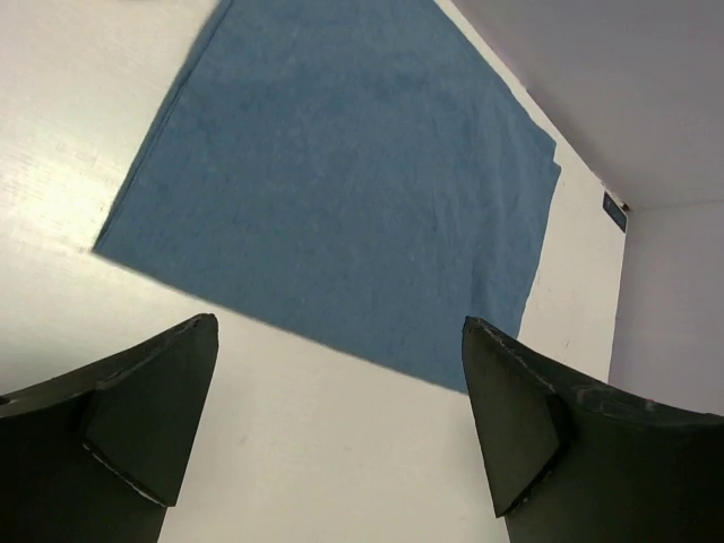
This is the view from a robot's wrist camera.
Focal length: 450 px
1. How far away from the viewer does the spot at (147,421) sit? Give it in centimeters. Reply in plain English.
From where the picture was taken, the spot at (147,421) is about 10.1 centimeters away.
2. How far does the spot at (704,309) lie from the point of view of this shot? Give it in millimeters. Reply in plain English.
The spot at (704,309) lies at roughly 724 millimeters from the camera.
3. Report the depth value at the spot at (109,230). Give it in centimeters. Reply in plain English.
In this image, the depth of the spot at (109,230) is roughly 27.6 centimeters.
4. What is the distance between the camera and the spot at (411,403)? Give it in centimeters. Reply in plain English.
From the viewpoint of this photo, the spot at (411,403) is 44.3 centimeters away.
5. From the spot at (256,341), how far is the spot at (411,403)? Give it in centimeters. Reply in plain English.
The distance from the spot at (256,341) to the spot at (411,403) is 18.5 centimeters.
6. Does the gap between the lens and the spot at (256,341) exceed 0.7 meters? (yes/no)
no
